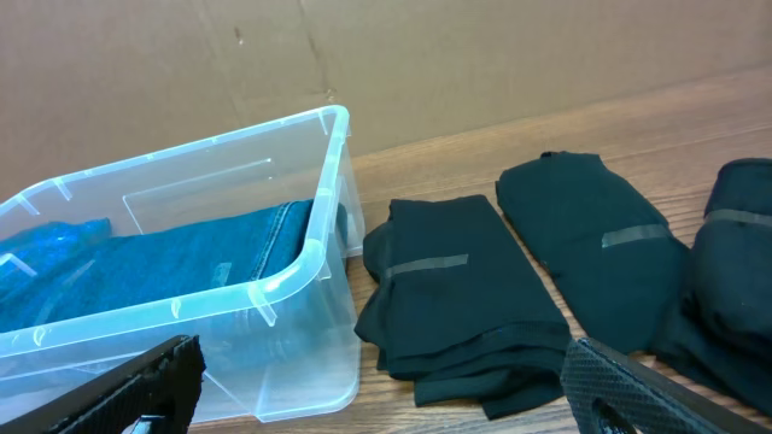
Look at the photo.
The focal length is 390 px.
<question>The container at [272, 323] is to the right of the end effector, true?</question>
<answer>No.</answer>
<question>The blue cloth at [170, 259] is to the right of the end effector, true?</question>
<answer>No.</answer>
<question>How far to go forward till I'm level with the container at [272, 323]? Answer in centimetres. A rough figure will do.</question>
<answer>9cm.</answer>
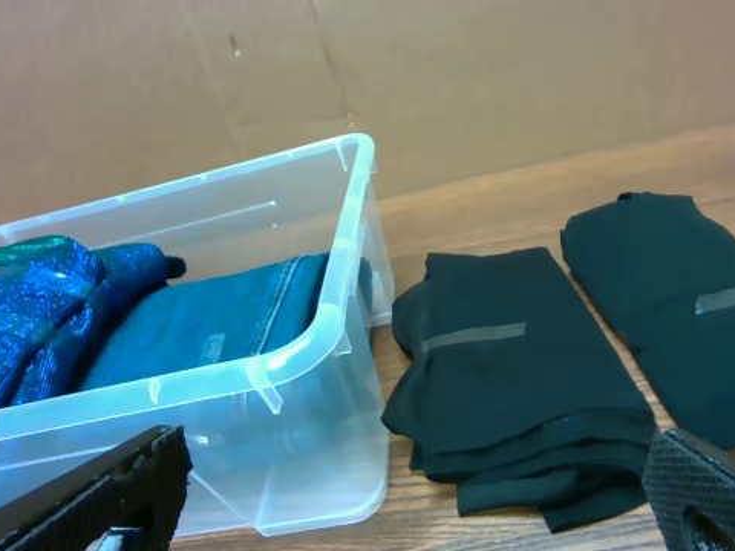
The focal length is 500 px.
<question>The sparkly blue cloth at [28, 303] is to the right of the end effector, true?</question>
<answer>No.</answer>
<question>The container at [276, 410] is to the right of the end effector, true?</question>
<answer>No.</answer>
<question>How far to go forward till I'm level with the sparkly blue cloth at [28, 303]? Answer in centimetres. A rough figure will do.</question>
<answer>21cm.</answer>
